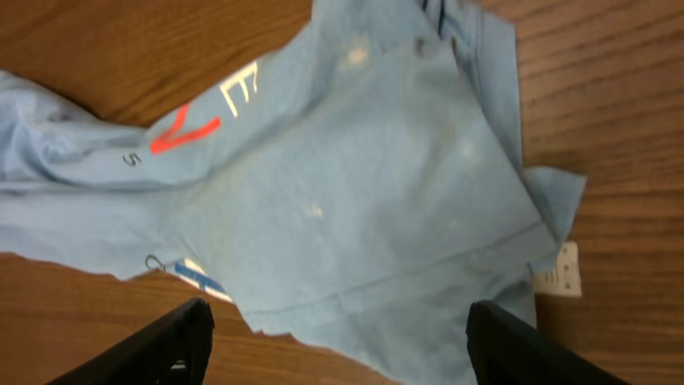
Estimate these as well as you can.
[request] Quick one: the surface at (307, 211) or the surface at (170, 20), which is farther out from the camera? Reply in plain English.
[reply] That would be the surface at (170, 20).
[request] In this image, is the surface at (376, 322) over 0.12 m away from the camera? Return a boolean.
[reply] true
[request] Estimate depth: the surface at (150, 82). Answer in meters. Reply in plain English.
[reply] Somewhere near 0.271 m.
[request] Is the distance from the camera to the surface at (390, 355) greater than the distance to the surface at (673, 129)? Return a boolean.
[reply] true
